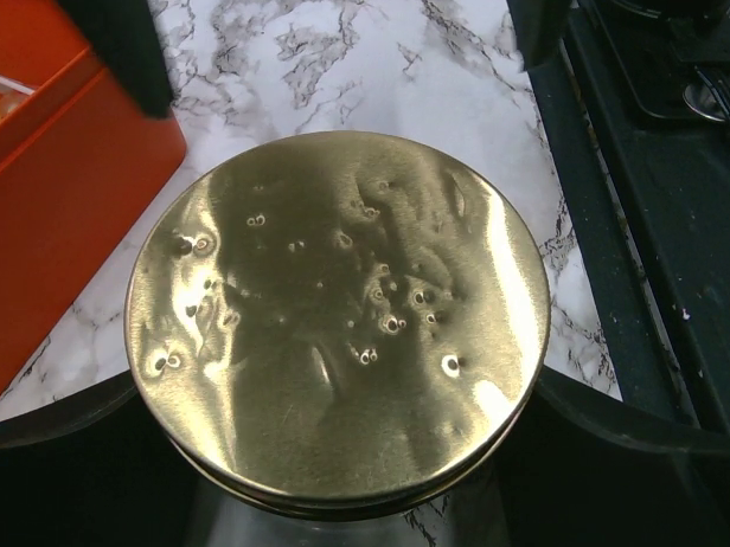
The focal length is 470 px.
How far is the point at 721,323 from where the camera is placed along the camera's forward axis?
0.159 m

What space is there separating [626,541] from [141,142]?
187 millimetres

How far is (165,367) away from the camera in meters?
0.081

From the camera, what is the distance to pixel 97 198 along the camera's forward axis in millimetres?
163

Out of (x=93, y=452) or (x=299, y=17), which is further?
(x=299, y=17)

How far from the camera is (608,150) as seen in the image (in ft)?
0.707

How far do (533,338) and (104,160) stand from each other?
6.00 inches

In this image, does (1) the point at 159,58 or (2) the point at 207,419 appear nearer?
(2) the point at 207,419

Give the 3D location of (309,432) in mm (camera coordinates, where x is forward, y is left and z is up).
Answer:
(74, 9, -26)

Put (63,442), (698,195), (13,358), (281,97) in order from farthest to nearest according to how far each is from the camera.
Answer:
(281,97)
(698,195)
(13,358)
(63,442)

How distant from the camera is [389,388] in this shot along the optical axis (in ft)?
0.256

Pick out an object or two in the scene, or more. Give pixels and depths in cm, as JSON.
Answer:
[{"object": "dented gold lid", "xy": [339, 313], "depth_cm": 8.5}, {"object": "black rail", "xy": [654, 230], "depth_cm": 18.3}]

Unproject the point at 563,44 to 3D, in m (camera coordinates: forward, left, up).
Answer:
(0.265, -0.114, 0.132)

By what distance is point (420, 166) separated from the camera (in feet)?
0.342

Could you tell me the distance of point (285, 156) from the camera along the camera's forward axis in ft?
0.349

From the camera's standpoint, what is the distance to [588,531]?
73 mm

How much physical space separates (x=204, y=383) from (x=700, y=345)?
16.2 cm

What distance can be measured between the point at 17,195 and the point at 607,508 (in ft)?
0.533
